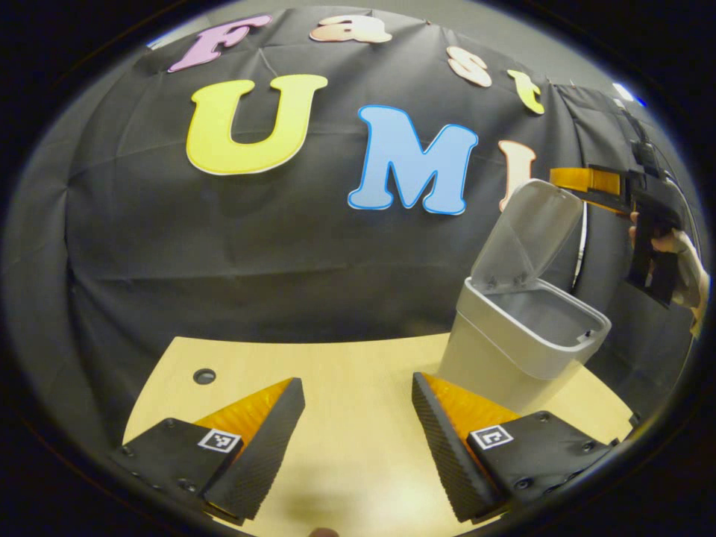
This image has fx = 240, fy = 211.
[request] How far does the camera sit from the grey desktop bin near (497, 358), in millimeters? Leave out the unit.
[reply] 257
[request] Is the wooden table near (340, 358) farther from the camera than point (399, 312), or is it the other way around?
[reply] point (399, 312)
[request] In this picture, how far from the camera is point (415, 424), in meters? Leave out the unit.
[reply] 0.355
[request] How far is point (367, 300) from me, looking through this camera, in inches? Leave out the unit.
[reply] 26.1
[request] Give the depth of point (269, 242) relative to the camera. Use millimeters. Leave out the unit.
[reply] 547
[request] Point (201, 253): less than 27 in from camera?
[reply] Yes
